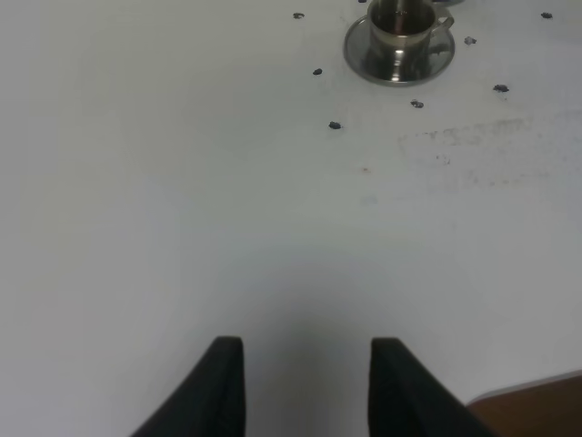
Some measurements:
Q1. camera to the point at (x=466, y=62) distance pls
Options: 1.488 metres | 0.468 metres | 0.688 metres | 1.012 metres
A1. 0.468 metres

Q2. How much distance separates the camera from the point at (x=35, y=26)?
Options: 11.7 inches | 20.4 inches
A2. 20.4 inches

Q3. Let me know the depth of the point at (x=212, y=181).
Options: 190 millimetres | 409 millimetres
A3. 409 millimetres

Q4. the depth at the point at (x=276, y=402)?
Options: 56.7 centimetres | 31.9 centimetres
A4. 31.9 centimetres

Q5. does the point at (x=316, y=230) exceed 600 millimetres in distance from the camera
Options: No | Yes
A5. No

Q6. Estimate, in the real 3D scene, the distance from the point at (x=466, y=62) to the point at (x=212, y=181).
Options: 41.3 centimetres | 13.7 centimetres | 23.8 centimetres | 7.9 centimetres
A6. 23.8 centimetres

